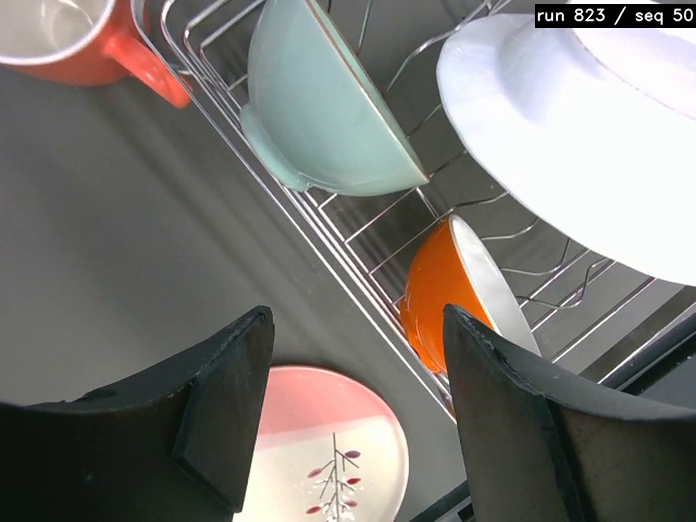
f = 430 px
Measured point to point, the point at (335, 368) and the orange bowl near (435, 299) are 5.6 in apart.
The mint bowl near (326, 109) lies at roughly 6.5 in from the camera.
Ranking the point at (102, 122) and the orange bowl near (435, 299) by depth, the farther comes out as the point at (102, 122).
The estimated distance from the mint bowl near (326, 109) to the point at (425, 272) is 4.1 in.
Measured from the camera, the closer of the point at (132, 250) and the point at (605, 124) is the point at (605, 124).
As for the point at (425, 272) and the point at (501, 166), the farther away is the point at (425, 272).
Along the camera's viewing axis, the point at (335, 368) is 13.1 in out.
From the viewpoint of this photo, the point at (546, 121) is 7.0 in away.
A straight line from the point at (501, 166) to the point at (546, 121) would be 1.1 in long.
